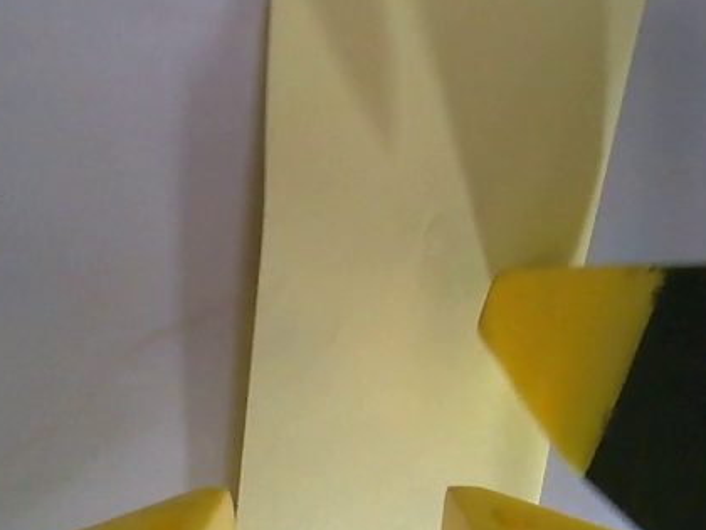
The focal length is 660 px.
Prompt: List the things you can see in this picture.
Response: Pale yellow strip, whitish surface, yellow-and-black object, yellow gripper tips

Prompt: Roughly how far is the spot at [323, 244] from the sheet at pixel [360, 209] in the actual scene? Answer in a sentence.
Response: distance from the spot at [323, 244] to the sheet at pixel [360, 209] is roughly 1.0 cm

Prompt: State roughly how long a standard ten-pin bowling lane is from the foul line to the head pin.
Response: It is about 18.3 metres (60 feet) from the foul line to the head pin.

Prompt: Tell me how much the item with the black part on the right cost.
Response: I can't tell its price from a photo.

Prompt: Range to the sheet at pixel [360, 209]? Answer in a sentence.
Response: Measured from the camera, the sheet at pixel [360, 209] is 12.2 cm away.

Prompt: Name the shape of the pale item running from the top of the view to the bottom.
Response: A long, roughly rectangular strip

